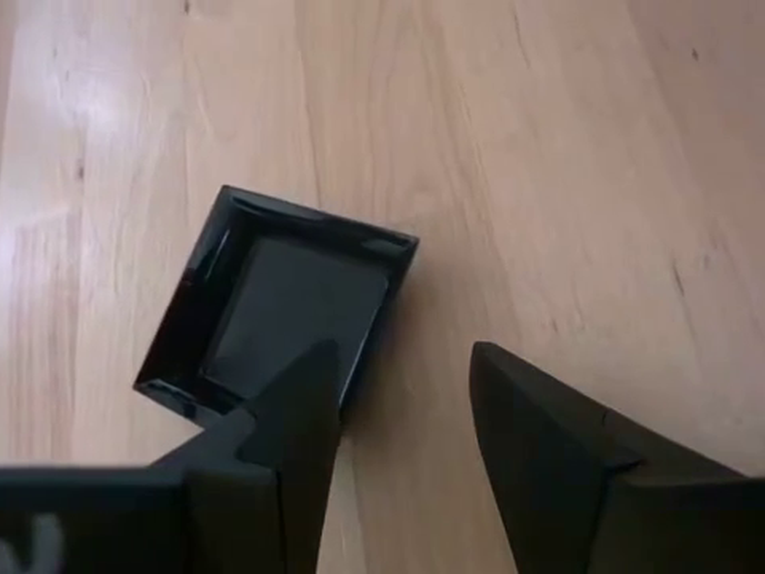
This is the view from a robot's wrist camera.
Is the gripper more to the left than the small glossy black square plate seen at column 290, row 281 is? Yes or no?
No
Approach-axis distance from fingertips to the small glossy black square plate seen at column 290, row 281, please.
1.6 in along the approach axis.
